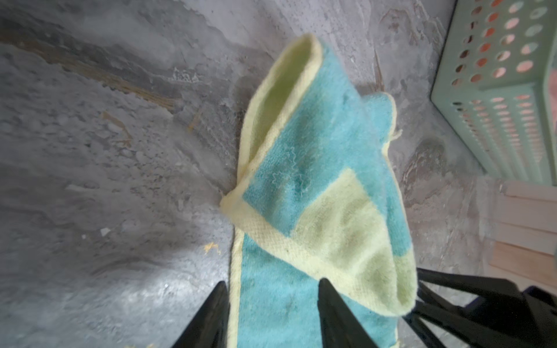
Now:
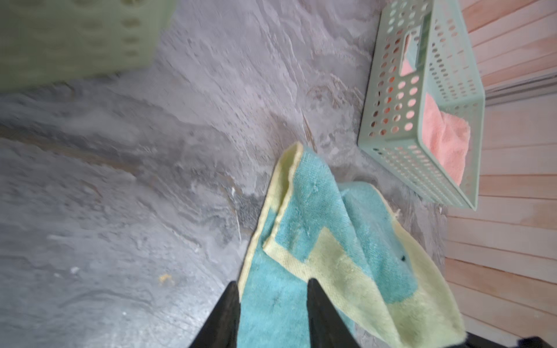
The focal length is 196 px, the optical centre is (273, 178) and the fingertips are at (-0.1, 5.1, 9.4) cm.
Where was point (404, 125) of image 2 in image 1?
[516, 65]
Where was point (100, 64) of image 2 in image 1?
out of view
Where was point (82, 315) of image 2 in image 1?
[118, 286]
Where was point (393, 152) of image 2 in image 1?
[483, 106]
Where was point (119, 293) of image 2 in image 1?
[158, 261]
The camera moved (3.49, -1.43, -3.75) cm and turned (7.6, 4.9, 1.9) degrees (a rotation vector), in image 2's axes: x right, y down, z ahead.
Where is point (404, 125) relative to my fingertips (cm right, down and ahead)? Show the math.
Match in image 1: (516, 65)
Lens distortion: small
Without the rotation = (516, 65) rotated by (-7.6, -4.9, -1.9) degrees = (462, 99)
Parallax in x = 462 − 404 = 58 px
Pixels from centre = 462 − 273 = 189 px
Depth = (focal length × move right − pixels from centre × move ahead) / parallax = (196 × 3.49 − 189 × (-3.75)) / 58 = (684.04 − (-708.75)) / 58 = 1392.79 / 58 = 24.0 cm
Right of the camera ≈ 16.2 cm
Down from the camera ≈ -6.1 cm
From the fingertips = (right, down, depth) − fingertips = (16.2, -6.1, 24.0) − (-0.1, 5.1, 9.4) = (16.3, -11.2, 14.6) cm
Between the fingers? no
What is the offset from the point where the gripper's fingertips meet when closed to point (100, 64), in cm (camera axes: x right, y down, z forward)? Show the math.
Match in image 1: out of view, so can't triangulate
Depth by eye ≈ 11.0 cm
Right of the camera ≈ -9.7 cm
Down from the camera ≈ -6.1 cm
From the fingertips = (right, down, depth) − fingertips = (-9.7, -6.1, 11.0) − (-0.1, 5.1, 9.4) = (-9.6, -11.2, 1.6) cm
Between the fingers? no
